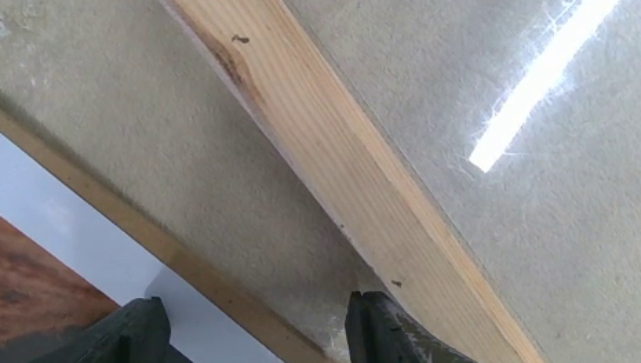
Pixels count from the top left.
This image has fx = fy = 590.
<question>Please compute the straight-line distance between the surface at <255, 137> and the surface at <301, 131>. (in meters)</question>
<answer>Best guess: 0.02 m.</answer>
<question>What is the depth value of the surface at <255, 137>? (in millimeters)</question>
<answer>Looks like 144 mm.</answer>
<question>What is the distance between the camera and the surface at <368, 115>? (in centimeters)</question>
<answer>That's 14 cm.</answer>
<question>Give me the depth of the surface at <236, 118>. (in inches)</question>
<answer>Around 6 in.</answer>
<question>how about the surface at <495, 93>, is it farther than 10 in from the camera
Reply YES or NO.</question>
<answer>NO</answer>
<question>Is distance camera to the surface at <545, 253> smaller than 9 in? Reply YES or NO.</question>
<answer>YES</answer>
